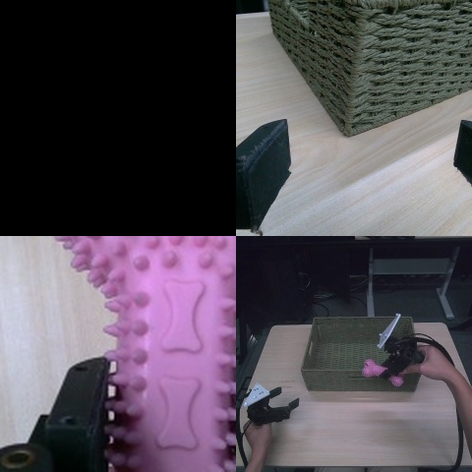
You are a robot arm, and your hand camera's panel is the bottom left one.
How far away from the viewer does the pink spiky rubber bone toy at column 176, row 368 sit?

Measured from the camera, the pink spiky rubber bone toy at column 176, row 368 is 0.074 metres away.

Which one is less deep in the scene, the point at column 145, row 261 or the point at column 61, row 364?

In the depth comparison of the point at column 145, row 261 and the point at column 61, row 364, the closer one is the point at column 145, row 261.

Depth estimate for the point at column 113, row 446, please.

Measured from the camera, the point at column 113, row 446 is 0.079 metres away.

